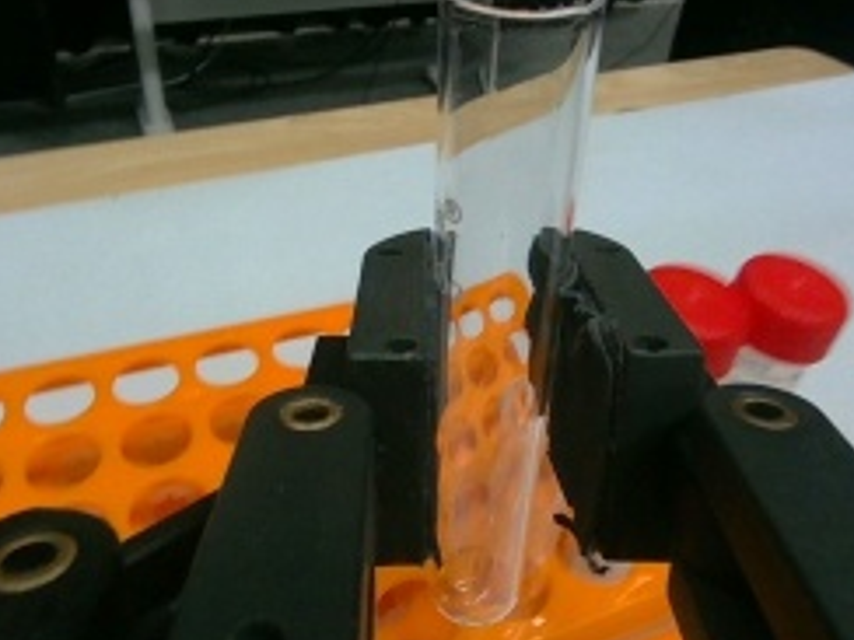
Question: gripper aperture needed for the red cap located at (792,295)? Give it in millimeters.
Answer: About 20mm across.

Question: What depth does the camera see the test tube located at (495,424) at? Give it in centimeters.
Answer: Roughly 8.4cm.

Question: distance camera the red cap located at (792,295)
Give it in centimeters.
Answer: Roughly 14.0cm from the viewpoint.

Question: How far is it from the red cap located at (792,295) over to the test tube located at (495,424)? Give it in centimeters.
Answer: 8.4cm or so.

